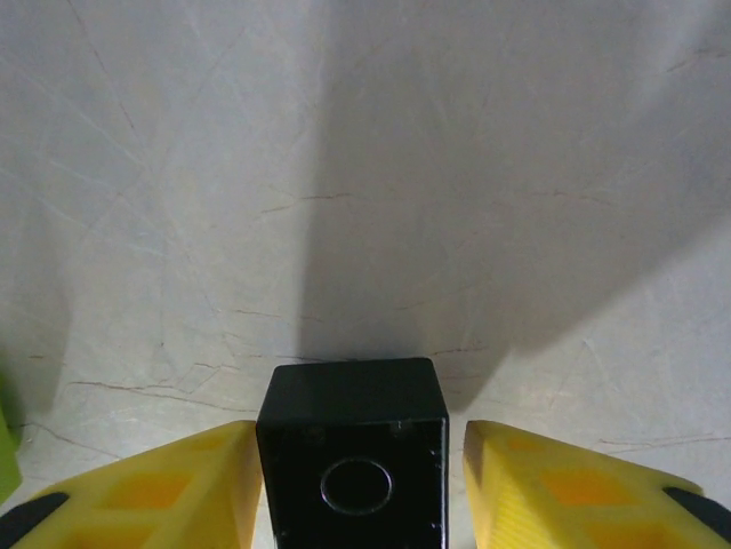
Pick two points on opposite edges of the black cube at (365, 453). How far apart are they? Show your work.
Real span: about 3.1 cm
Endpoints: (259, 453), (447, 453)
Span in pixels = 447 - 259 = 188 px
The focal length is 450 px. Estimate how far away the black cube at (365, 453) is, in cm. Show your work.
Depth = focal length * real span / span in pixels = 450 * 3.1 / 188 = 7.4 cm
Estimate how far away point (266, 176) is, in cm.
8.4
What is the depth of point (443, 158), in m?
0.083
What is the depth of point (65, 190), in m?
0.084
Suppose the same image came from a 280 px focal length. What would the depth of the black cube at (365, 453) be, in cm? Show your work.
Depth = focal length * real span / span in pixels = 280 * 3.1 / 188 = 4.6 cm
